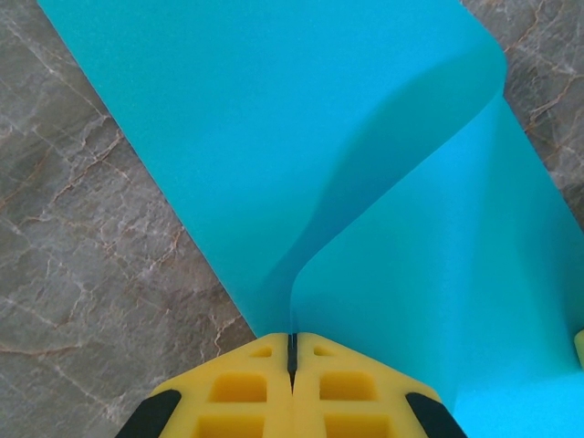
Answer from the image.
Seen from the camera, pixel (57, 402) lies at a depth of 96 mm.
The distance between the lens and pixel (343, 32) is 97 mm.
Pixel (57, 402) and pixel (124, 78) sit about 89 mm from each other.
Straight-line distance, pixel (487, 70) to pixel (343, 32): 41 mm.
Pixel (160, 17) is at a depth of 94 mm.
